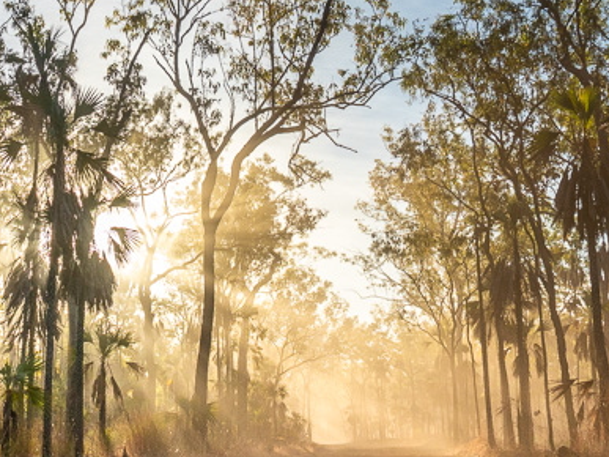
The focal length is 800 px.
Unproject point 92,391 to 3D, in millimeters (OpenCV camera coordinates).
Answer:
(-7171, 5449, 26233)

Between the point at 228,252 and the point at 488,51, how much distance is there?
18.0 m

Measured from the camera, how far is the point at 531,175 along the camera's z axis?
27650mm

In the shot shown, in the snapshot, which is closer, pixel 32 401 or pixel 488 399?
pixel 32 401

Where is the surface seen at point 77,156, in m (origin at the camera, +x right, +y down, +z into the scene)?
(-6.54, -2.06, 22.08)

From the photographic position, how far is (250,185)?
37.9 m

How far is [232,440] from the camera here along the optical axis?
31035 millimetres

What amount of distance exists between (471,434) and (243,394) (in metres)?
27.0

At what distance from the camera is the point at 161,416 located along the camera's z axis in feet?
84.1

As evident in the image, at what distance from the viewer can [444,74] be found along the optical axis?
27598 mm

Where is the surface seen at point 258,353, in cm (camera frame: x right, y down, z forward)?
(-300, 756, 4922)

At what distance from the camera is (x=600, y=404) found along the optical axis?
17.4m

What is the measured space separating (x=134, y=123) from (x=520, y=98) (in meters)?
13.3

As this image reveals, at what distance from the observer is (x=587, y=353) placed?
48.0 meters

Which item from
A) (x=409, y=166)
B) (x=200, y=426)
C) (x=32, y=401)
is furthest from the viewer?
(x=409, y=166)

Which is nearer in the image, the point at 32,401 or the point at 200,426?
the point at 32,401

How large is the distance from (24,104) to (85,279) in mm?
5321

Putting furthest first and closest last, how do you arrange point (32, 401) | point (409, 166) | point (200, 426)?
point (409, 166)
point (200, 426)
point (32, 401)

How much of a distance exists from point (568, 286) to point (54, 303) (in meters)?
27.5

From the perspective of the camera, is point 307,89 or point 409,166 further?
point 409,166

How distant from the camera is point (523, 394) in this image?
3052 centimetres

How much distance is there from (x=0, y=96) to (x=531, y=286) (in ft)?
67.7

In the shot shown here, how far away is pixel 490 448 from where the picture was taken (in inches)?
1315
